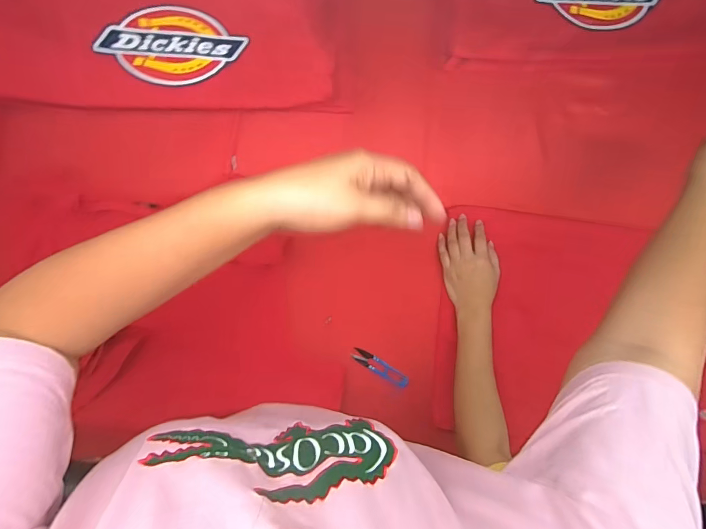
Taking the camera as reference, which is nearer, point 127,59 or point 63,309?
point 63,309

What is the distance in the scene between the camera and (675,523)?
224 mm

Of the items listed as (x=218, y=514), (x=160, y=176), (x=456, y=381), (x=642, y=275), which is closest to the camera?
(x=218, y=514)

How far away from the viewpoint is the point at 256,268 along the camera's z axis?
0.619 meters

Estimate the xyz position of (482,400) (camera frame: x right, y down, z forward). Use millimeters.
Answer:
(185, 194, 550)

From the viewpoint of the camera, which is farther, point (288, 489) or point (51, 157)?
point (51, 157)

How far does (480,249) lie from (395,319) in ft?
0.593

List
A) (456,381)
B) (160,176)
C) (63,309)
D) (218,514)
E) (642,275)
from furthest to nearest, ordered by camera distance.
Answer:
(160,176) > (456,381) > (642,275) > (63,309) > (218,514)

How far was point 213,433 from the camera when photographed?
0.328 m

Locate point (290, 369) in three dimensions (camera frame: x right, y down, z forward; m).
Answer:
(-0.102, 0.172, 0.627)

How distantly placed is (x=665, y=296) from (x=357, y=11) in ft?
1.993

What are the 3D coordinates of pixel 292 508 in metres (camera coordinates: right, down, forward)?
(-0.042, 0.167, 0.264)

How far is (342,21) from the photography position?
0.632 metres

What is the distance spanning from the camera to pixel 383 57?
64.6cm

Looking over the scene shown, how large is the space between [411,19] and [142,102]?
47.6cm

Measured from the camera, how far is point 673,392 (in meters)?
0.312

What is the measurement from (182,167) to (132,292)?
1.376 feet

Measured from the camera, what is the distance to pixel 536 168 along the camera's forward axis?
67.1 centimetres

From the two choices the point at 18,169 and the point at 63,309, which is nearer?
the point at 63,309

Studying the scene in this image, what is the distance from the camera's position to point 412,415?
2.046ft

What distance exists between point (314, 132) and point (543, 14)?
0.461 metres

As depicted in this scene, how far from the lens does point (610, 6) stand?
2.263ft

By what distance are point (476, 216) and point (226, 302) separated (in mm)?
441
